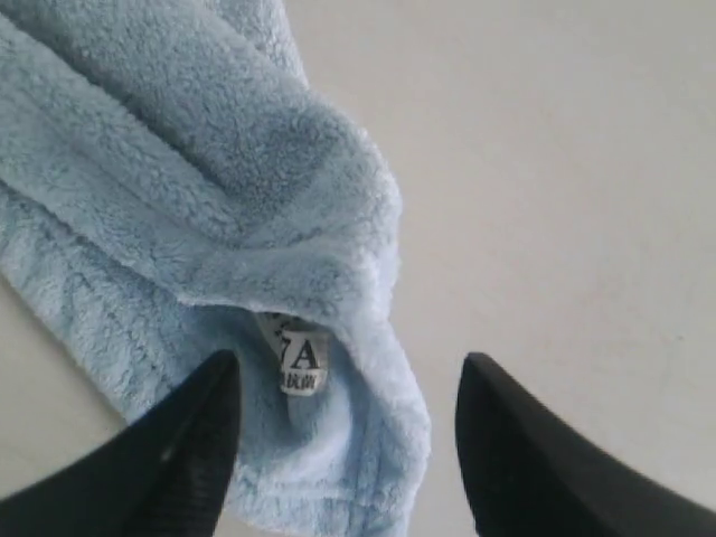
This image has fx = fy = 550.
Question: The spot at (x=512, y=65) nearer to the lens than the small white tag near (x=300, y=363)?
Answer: no

